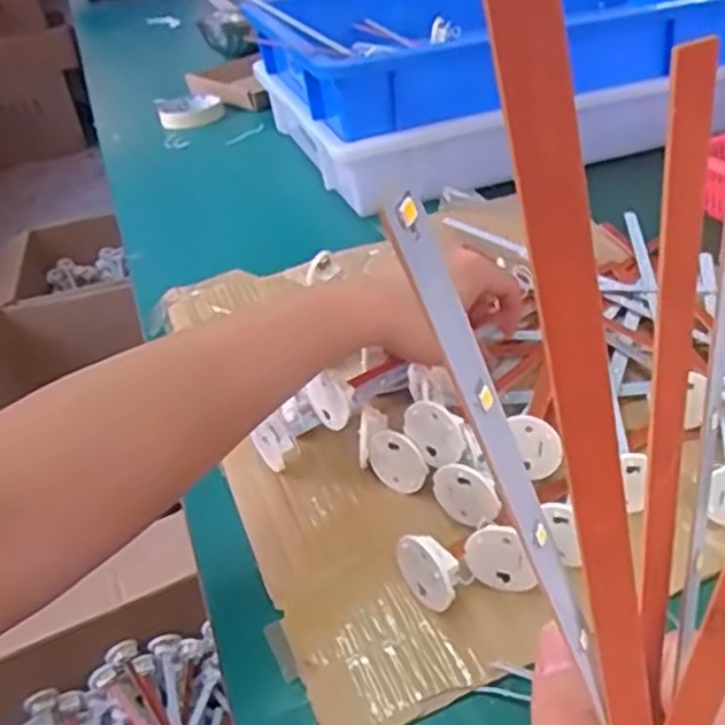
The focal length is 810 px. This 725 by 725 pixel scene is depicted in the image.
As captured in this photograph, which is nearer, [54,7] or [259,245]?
[259,245]

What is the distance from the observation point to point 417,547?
15.13 inches

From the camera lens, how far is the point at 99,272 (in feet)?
6.224

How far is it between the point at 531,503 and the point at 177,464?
0.278 meters

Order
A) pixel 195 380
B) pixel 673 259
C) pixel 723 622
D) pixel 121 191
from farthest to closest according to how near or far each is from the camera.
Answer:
pixel 121 191, pixel 195 380, pixel 723 622, pixel 673 259

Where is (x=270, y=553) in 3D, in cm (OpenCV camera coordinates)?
(-4.9, 10.2, 43.9)

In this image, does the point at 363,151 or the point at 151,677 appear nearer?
the point at 363,151

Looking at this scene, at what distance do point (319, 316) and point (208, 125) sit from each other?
28.61 inches

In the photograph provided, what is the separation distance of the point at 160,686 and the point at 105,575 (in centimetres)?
16.6

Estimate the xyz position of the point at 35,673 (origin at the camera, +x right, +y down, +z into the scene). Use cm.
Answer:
(-36.6, 34.9, 93.9)

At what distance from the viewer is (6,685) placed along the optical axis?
0.928 m

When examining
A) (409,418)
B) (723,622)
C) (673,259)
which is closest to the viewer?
(673,259)

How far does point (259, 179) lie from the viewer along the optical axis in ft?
3.796

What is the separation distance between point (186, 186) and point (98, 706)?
67.3 centimetres

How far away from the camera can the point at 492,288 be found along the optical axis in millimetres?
504

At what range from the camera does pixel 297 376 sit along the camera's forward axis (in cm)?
43.0

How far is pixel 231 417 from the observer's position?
40.5 centimetres

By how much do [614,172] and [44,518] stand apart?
27.41 inches

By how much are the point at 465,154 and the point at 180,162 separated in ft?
1.545

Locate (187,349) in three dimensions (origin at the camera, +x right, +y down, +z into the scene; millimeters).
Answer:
(-81, -6, 384)

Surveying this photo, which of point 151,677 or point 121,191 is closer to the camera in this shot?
point 151,677

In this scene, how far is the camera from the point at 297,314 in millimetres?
412

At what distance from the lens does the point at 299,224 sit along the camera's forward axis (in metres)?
1.282
